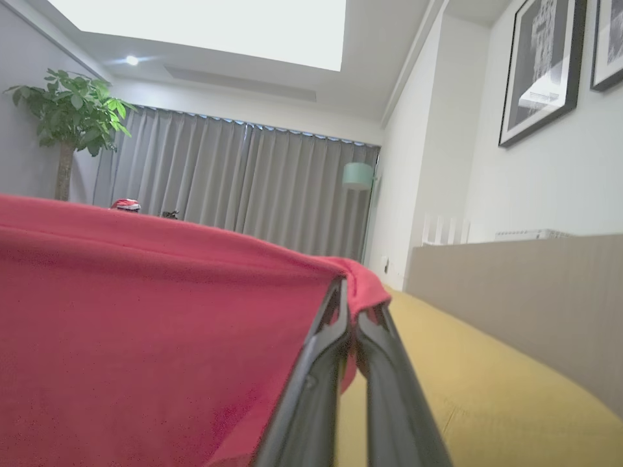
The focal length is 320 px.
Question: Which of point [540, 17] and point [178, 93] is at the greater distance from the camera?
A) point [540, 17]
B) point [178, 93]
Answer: B

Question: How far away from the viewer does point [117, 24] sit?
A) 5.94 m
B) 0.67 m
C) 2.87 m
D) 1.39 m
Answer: C

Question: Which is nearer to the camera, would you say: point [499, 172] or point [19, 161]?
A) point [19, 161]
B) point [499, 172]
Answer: B

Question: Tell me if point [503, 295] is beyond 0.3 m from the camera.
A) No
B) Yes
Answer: B

